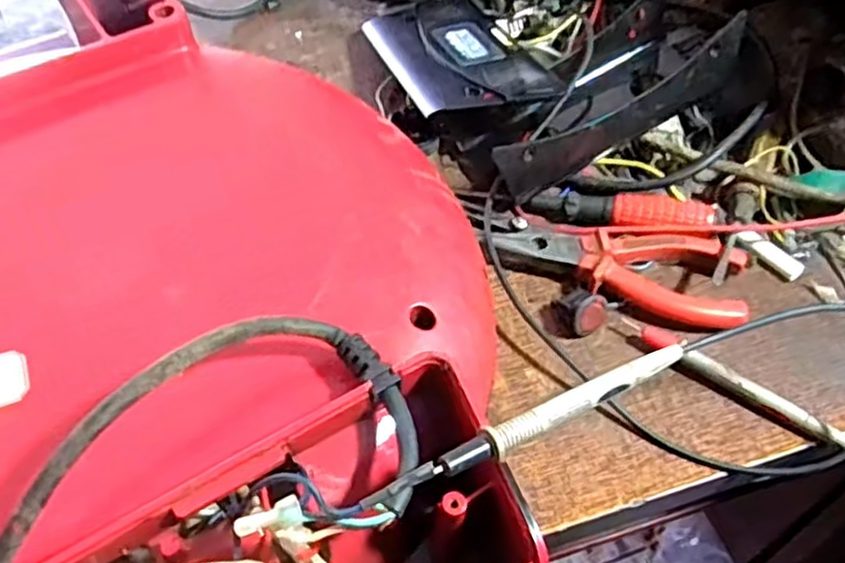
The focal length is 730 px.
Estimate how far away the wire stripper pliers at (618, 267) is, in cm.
39.0
